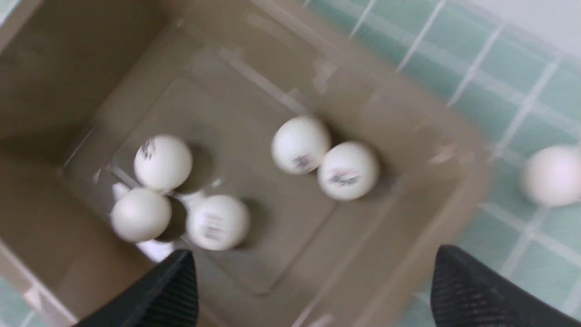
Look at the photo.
Give the depth of pixel (x=16, y=113) relative to the camera.
(A) 0.64 meters (B) 0.30 meters
(B)
please estimate depth for pixel (x=38, y=42)
(A) 0.49 meters (B) 0.28 meters
(B)
Find the distance between pixel (x=513, y=136) and the camera.
(A) 0.32 meters (B) 0.19 meters
(A)
Give an estimate of the distance between pixel (x=38, y=42) and pixel (x=205, y=78).
(A) 0.07 meters (B) 0.12 meters (C) 0.04 meters (D) 0.20 meters
(B)
How much deeper does pixel (x=205, y=78) sit in the image than pixel (x=195, y=287)?
(A) 0.34 meters (B) 0.17 meters (C) 0.12 meters (D) 0.24 meters
(D)
camera to pixel (x=431, y=115) distance pls
(A) 0.48 meters (B) 0.11 meters (C) 0.23 meters
(C)
How far away from the viewer does pixel (x=518, y=71) sit?
(A) 0.32 meters (B) 0.19 meters
(A)
